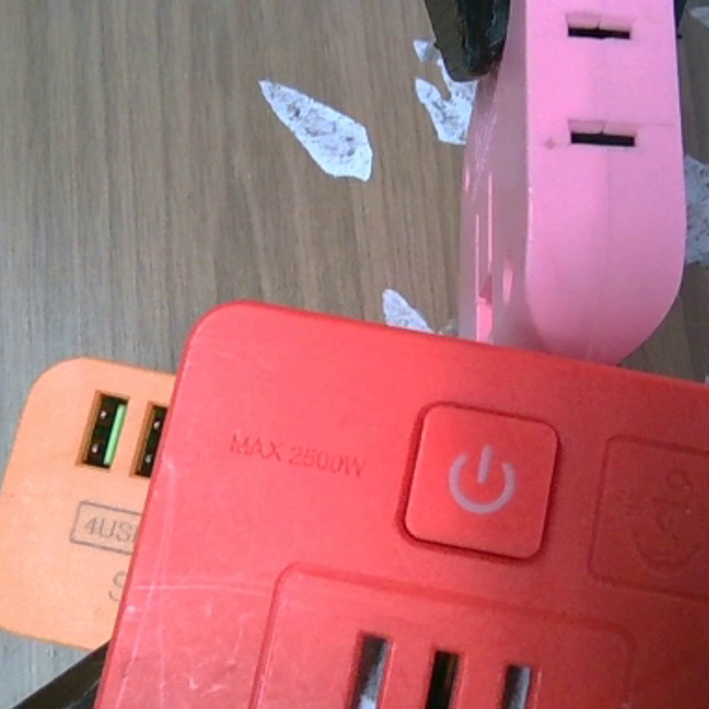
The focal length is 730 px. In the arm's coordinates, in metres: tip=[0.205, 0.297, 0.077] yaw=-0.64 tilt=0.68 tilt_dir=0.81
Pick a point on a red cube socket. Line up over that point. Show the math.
Red cube socket: at (461, 594)
Going straight down, the gripper lands at: (420, 660)
Gap right in the image ≈ 0.000 m
Gap up in the image ≈ 0.010 m
Image right, in the arm's axes = (cos(yaw), sin(yaw)) = (cos(-0.64), sin(-0.64)) = (0.802, -0.597)
Image up, in the arm's axes = (-sin(yaw), cos(yaw)) = (0.597, 0.802)
Move = gap right · image right + gap up · image up = 0.000 · (0.802, -0.597) + 0.010 · (0.597, 0.802) = (0.006, 0.008) m
New position = tip + move = (0.205, 0.297) + (0.006, 0.008) = (0.211, 0.305) m
Distance to move = √(0.006² + 0.008²) = 0.010 m
Lined up to begin with (within 0.02 m)? 0.010 < 0.02, so yes
